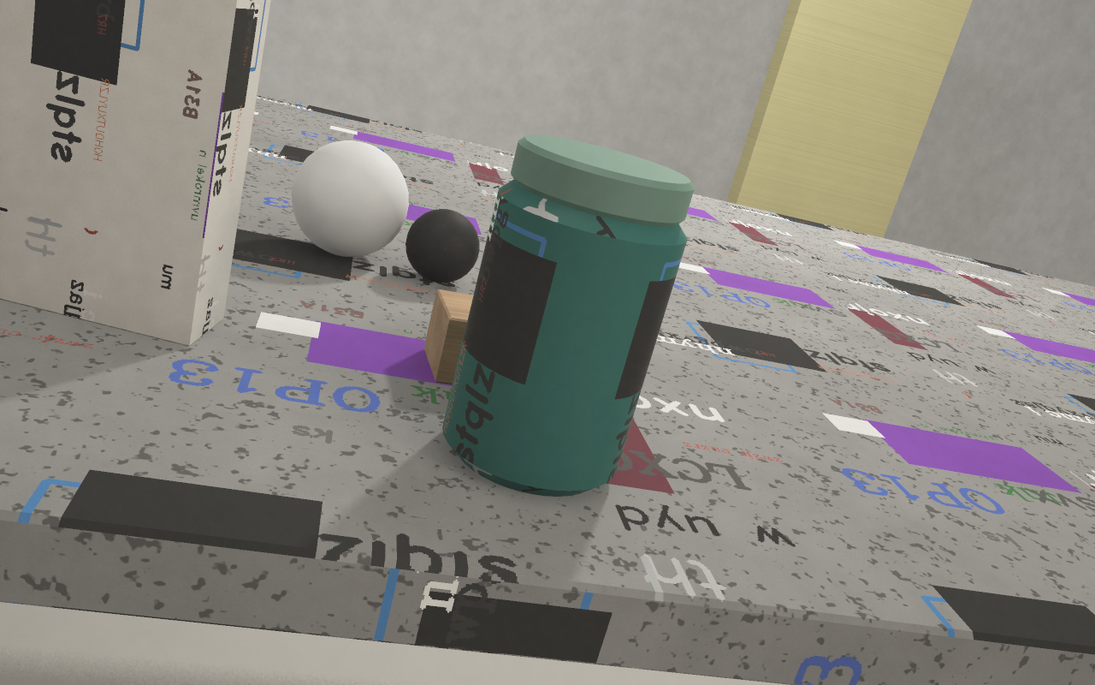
pixel 562,177 depth from viewpoint:
30.5 cm
nearer the camera, the jar near 565,315 or the ball near 350,199:
the jar
pixel 486,552 range from camera:
29.7 cm
pixel 251,116 depth (from camera):
39.0 cm
pixel 607,219 distance from lens:
30.7 cm
depth at pixel 1059,194:
437.6 cm
lens-to-pixel 514,612 distance:
29.3 cm
camera range to pixel 535,330:
31.6 cm
